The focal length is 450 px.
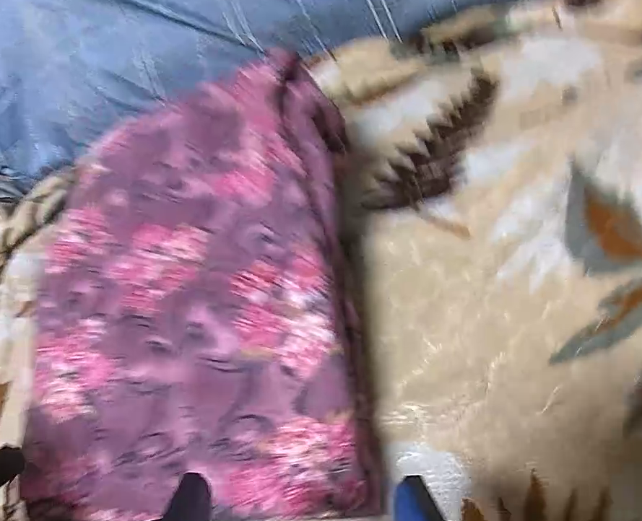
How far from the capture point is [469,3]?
39.6 cm

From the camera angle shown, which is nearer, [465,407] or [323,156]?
[465,407]

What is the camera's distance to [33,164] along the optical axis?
22.74 inches

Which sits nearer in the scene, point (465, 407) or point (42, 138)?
point (465, 407)

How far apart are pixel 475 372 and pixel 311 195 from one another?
0.363 ft

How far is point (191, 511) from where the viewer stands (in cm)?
8.8

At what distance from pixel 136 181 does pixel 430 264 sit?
7.38 inches

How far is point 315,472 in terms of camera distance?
0.15 meters

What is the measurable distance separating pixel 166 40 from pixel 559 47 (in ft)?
1.41

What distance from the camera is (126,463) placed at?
7.04 inches

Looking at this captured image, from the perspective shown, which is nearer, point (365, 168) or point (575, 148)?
point (575, 148)

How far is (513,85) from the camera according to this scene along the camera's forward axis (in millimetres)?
318

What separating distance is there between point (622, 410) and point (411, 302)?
4.25 inches

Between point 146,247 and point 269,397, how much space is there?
121mm

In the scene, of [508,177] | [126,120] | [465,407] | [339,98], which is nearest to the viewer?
[465,407]

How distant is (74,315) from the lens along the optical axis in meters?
0.23

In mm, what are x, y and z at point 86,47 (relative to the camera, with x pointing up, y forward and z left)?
(312, 499, 303)

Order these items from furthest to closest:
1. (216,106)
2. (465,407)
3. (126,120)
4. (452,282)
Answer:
(126,120) > (216,106) > (452,282) > (465,407)

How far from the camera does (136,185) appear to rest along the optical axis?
268mm

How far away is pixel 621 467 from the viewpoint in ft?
0.43

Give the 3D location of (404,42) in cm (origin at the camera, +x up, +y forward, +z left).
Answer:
(22.8, 41.3, -8.5)

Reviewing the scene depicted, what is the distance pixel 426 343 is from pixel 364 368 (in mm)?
30

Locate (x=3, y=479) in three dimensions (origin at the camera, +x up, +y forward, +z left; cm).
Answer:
(-9.5, 15.3, 15.3)
